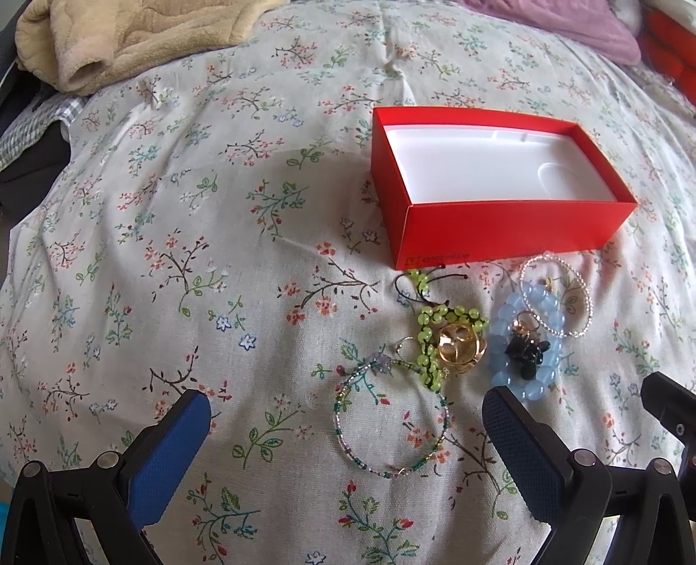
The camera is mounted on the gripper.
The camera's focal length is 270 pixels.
### i need the depth for the point at x=221, y=124
Answer in centimeters. Answer in a sentence.
It's about 27.5 centimeters away.

### i need the depth for the point at x=449, y=232
Answer in centimeters. Answer in a sentence.
It's about 16.7 centimeters away.

### i need the depth for the point at x=205, y=153
Answer in centimeters. Answer in a sentence.
It's about 25.6 centimeters away.

### i need the depth for the point at x=481, y=523
Answer in centimeters. Answer in a sentence.
It's about 12.3 centimeters away.

